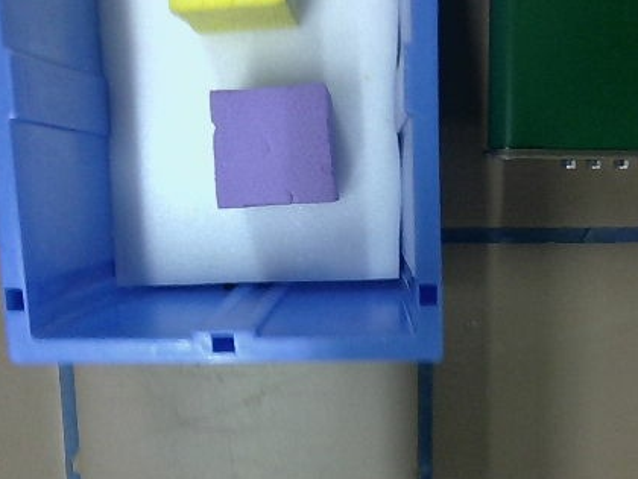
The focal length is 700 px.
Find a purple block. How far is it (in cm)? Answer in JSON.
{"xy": [274, 140], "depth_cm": 37.7}
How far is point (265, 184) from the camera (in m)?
0.381
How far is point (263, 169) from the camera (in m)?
0.380
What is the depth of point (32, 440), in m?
0.485
